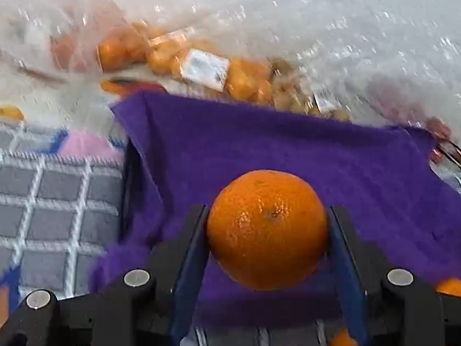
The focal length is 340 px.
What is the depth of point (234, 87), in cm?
40.6
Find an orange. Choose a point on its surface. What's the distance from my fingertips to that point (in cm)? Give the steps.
Where the fingertips would meet: pixel (266, 216), depth: about 13.1 cm
Orange: pixel (267, 228), depth: about 9.9 cm
Ahead = object depth - fingertip depth = 9.9 - 13.1 = -3.2 cm
Right of the fingertips: about 0.0 cm
Down from the fingertips: about -0.4 cm
Distance = sqrt(ahead^2 + right^2 + down^2) = sqrt((-3.2)^2 + 0.0^2 + (-0.4)^2) = 3.2 cm
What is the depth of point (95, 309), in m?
0.066
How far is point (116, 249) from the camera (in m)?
0.171
